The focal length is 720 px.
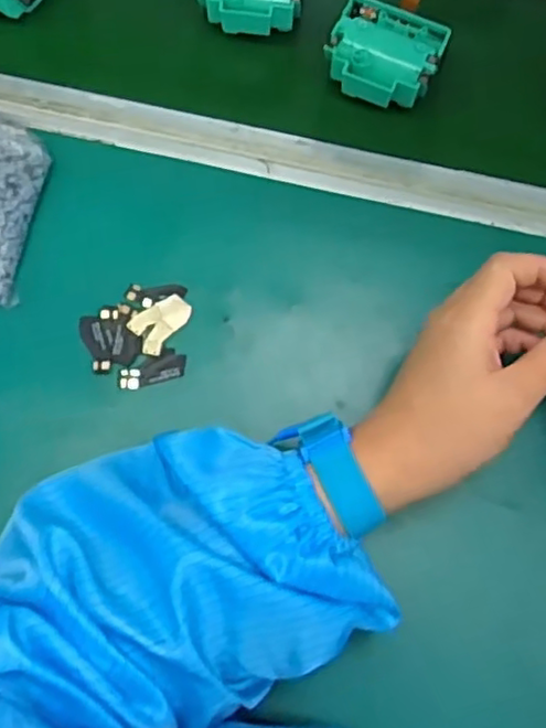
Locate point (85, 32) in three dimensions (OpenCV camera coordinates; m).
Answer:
(-0.143, -0.252, 0.514)

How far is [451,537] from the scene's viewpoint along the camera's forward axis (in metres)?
0.433

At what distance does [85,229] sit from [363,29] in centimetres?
23.1

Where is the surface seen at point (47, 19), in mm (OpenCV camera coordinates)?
(-172, -263, 515)

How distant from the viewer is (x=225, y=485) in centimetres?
35.3

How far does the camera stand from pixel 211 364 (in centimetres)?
44.2

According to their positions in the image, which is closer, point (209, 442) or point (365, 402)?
point (209, 442)

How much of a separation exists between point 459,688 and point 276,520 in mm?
162

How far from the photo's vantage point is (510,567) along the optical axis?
0.429 metres

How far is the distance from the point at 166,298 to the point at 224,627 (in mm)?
192

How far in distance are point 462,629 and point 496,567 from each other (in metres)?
0.038

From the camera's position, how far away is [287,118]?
489 mm

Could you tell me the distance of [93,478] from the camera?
38.8 centimetres

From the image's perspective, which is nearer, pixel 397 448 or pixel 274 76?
pixel 397 448

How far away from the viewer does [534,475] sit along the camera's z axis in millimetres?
427

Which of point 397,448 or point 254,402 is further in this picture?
point 254,402

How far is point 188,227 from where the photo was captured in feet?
1.491

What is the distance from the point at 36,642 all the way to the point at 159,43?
39.7 centimetres

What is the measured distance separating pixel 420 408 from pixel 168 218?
20.7 centimetres

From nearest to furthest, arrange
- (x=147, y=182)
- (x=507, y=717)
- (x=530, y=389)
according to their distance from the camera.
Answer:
(x=530, y=389)
(x=507, y=717)
(x=147, y=182)

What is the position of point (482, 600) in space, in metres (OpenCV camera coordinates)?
(0.118, 0.129, 0.429)

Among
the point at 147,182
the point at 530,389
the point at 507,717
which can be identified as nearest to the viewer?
the point at 530,389

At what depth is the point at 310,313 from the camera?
0.449 m
